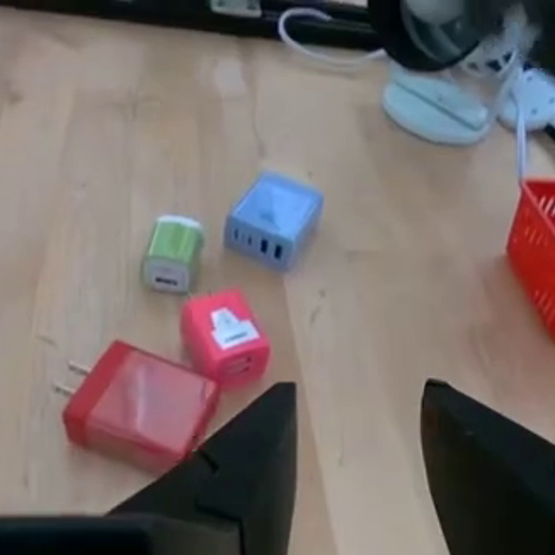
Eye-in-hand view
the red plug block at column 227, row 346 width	4 centimeters
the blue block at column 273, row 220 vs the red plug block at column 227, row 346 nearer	the red plug block
